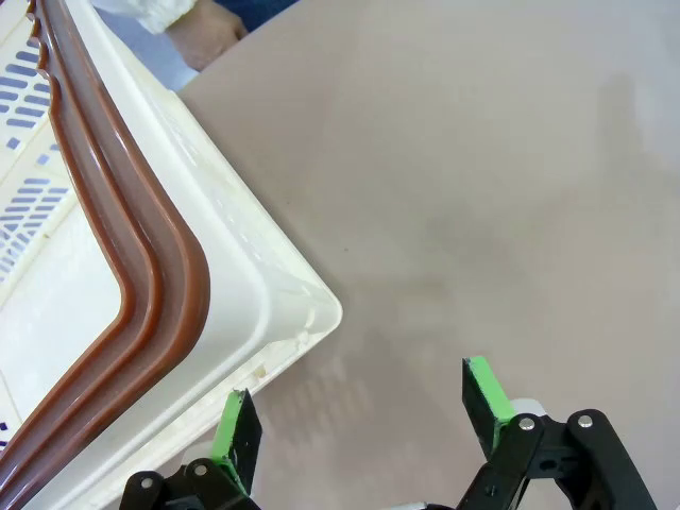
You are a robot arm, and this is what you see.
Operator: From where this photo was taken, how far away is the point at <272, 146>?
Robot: The depth is 28.5 cm.
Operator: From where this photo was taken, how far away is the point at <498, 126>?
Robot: The depth is 26.8 cm.
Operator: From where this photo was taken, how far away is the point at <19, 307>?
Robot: The depth is 30.3 cm.
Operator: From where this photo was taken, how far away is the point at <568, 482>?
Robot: The depth is 8.8 cm.
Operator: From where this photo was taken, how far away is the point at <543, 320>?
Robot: The depth is 24.7 cm.
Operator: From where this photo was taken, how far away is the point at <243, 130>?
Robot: The depth is 29.0 cm.
